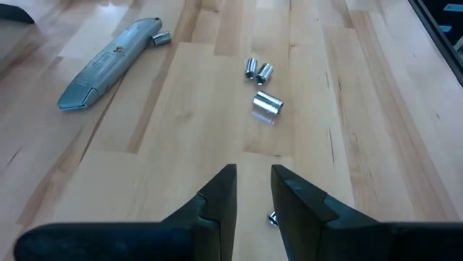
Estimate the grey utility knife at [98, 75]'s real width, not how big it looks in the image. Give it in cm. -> 3.3 centimeters
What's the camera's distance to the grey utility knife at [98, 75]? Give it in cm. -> 22.4 centimeters
